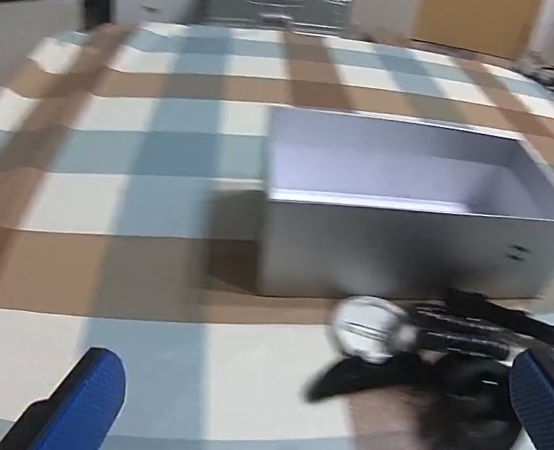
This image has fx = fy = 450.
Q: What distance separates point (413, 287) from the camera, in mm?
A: approximately 243 millimetres
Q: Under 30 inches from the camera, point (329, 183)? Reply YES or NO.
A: YES
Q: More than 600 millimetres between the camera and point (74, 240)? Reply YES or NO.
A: NO
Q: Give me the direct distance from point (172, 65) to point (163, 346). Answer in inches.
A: approximately 14 inches
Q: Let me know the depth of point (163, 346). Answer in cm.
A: approximately 21 centimetres
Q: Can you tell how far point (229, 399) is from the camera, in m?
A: approximately 0.19 metres
